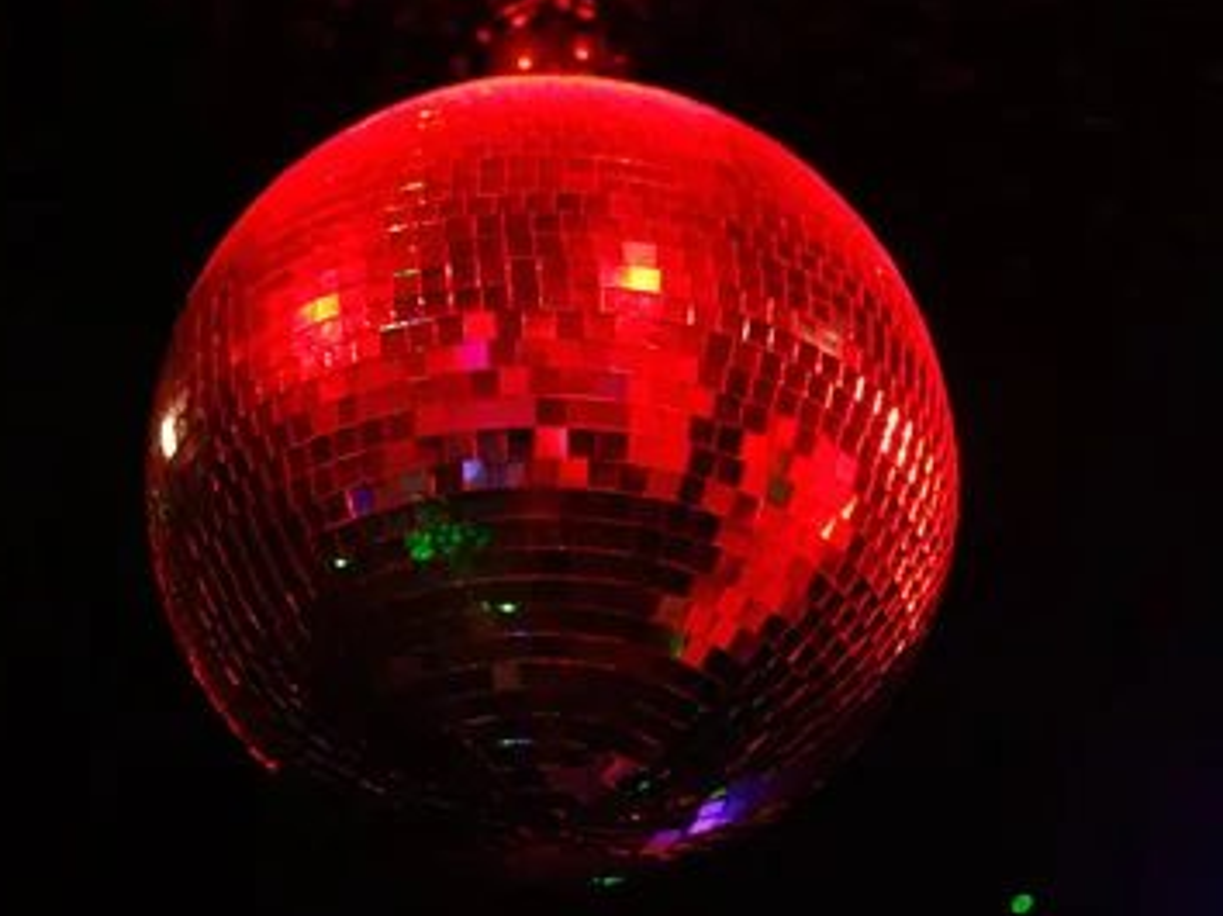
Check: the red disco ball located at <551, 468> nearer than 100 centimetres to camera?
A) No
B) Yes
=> A) No
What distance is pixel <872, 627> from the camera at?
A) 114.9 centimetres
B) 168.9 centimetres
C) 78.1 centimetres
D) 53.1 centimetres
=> B) 168.9 centimetres
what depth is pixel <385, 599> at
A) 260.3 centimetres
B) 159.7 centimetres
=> B) 159.7 centimetres
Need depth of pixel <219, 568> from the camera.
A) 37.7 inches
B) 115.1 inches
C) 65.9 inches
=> C) 65.9 inches
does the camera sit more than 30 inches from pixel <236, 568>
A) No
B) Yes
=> B) Yes
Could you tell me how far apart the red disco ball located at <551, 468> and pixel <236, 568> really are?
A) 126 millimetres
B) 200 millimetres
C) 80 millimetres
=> B) 200 millimetres
